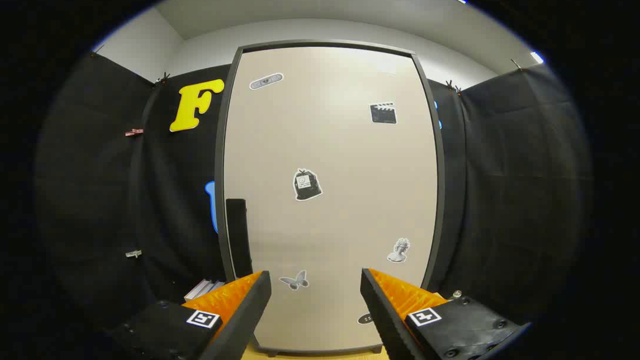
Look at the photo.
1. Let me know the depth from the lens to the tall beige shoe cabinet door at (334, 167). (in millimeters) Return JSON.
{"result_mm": 283}
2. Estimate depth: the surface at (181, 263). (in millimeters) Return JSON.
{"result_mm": 645}
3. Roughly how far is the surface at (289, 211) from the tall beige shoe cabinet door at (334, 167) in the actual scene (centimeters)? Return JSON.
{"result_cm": 9.9}
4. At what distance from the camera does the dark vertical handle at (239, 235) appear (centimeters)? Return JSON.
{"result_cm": 27.3}
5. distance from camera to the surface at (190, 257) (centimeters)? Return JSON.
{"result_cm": 67.0}
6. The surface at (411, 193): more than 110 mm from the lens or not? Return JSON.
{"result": true}
